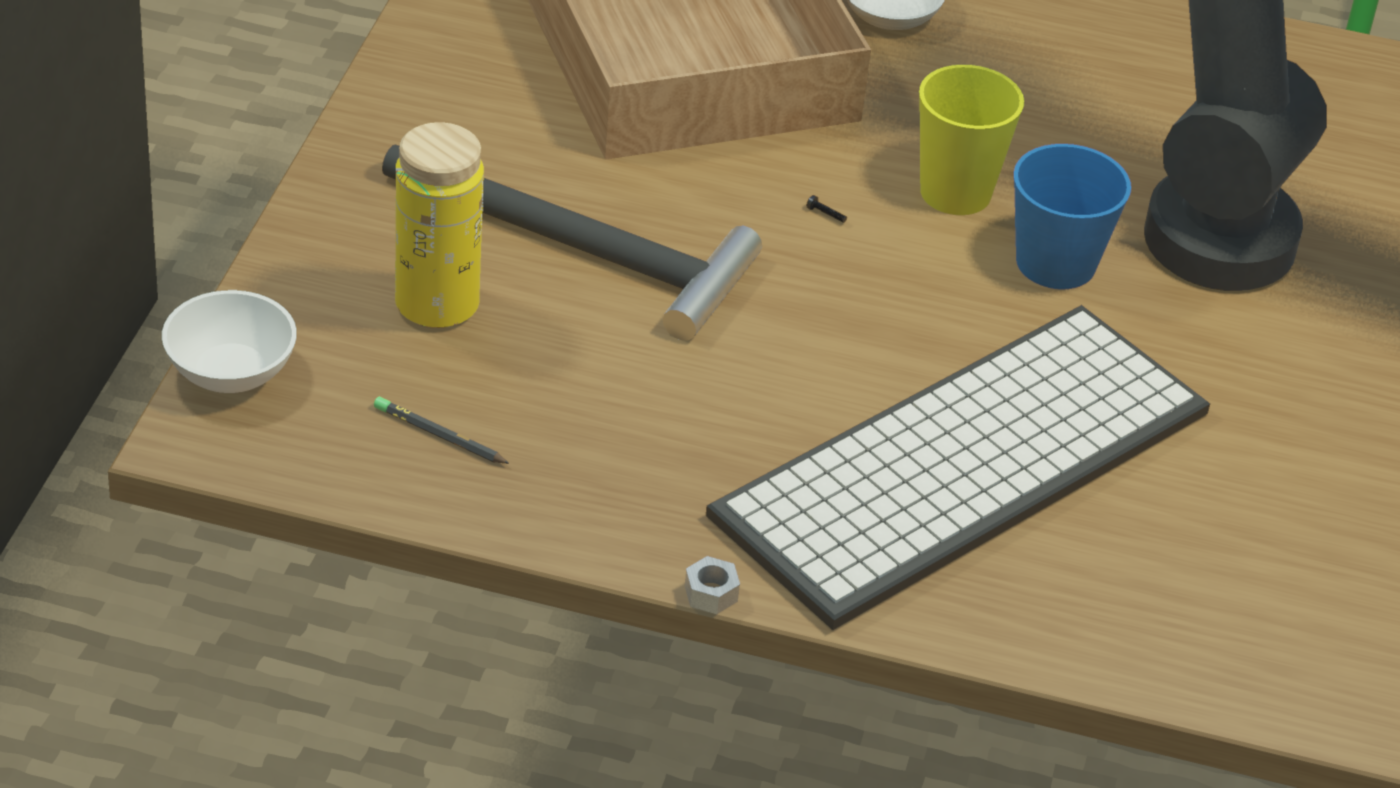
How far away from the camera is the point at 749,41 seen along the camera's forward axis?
2.480 meters

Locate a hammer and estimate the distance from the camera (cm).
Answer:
(628, 250), 224.8 cm

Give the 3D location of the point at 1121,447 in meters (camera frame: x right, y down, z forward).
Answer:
(0.293, 0.037, 2.142)

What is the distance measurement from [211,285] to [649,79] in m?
0.962

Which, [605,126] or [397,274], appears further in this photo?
[605,126]

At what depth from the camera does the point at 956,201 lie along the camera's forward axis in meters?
2.329

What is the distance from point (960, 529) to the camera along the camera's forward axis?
207.1cm

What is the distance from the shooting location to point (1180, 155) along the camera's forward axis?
2249 millimetres

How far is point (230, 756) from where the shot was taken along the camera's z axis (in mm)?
2701

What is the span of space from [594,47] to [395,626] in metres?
0.706

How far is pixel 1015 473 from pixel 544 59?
0.573 metres

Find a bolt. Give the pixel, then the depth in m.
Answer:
(824, 208), 2.322 m

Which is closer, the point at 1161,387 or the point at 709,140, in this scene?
the point at 1161,387

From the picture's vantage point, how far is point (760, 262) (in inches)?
89.87

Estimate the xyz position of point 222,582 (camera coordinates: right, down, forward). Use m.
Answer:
(-0.442, 0.174, 2.853)

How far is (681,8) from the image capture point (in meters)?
2.507

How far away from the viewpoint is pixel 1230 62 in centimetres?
219.8

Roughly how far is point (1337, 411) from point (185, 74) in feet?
5.332

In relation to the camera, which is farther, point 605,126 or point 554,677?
point 554,677
